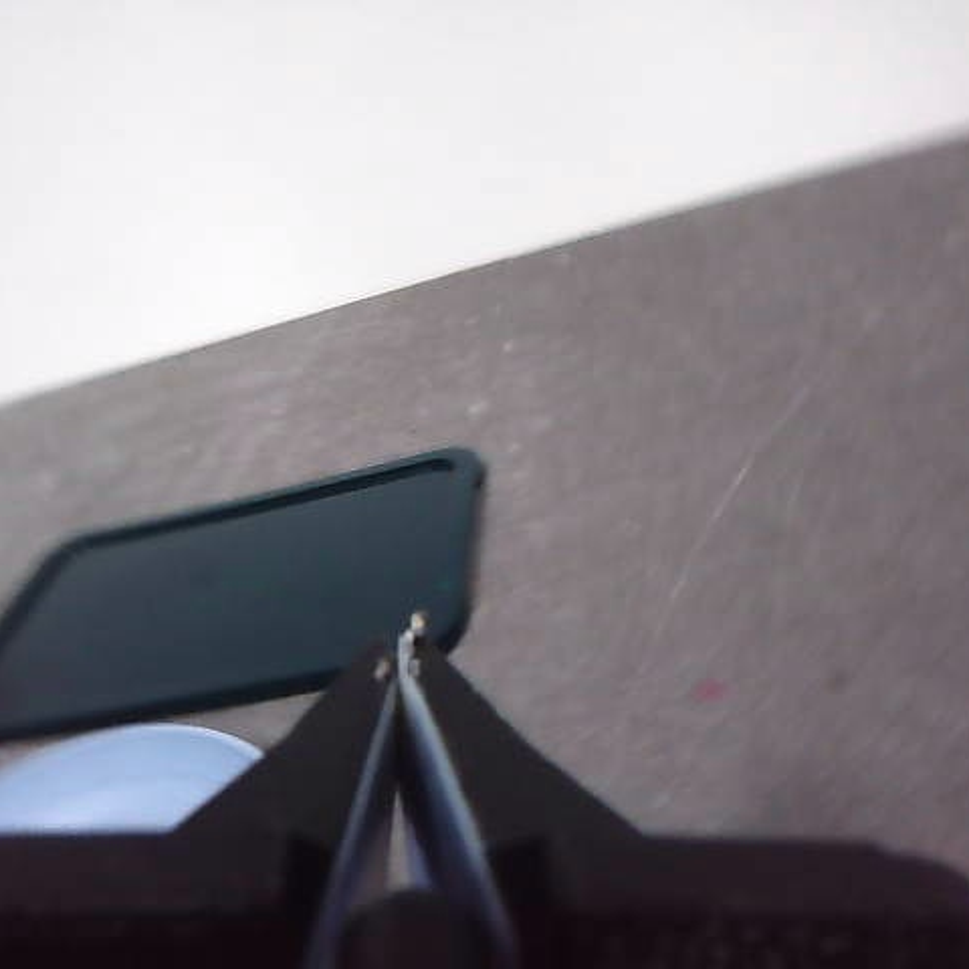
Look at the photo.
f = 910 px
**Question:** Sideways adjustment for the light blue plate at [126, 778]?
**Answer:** For the light blue plate at [126, 778]: 10.2 centimeters to the left.

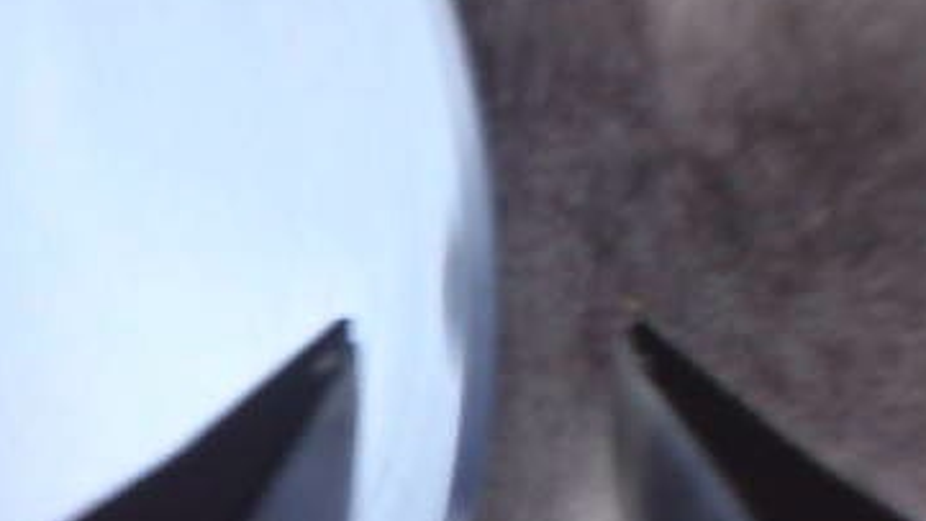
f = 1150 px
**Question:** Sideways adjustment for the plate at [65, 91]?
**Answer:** For the plate at [65, 91]: 6.7 centimeters to the left.

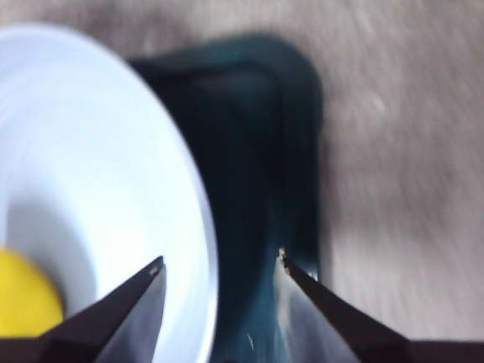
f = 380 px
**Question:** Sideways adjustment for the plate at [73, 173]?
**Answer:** For the plate at [73, 173]: 7.4 centimeters to the left.

